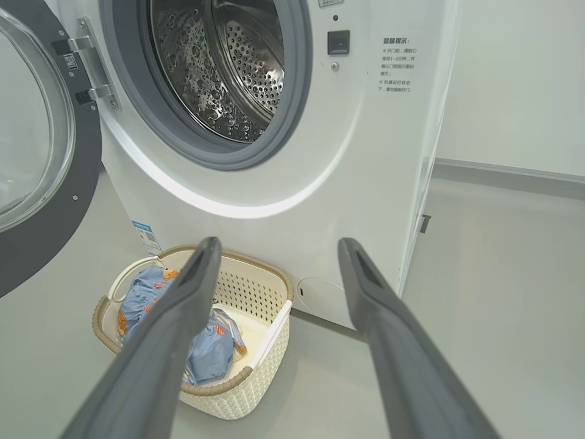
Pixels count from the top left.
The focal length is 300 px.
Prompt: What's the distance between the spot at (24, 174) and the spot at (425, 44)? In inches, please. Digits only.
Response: 20.3

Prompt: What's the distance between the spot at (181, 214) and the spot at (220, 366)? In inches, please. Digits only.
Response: 10.8

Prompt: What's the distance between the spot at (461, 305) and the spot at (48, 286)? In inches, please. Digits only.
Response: 37.1

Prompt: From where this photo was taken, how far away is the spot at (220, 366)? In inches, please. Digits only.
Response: 18.2

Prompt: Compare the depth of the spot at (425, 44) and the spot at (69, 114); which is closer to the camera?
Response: spot at (425, 44)

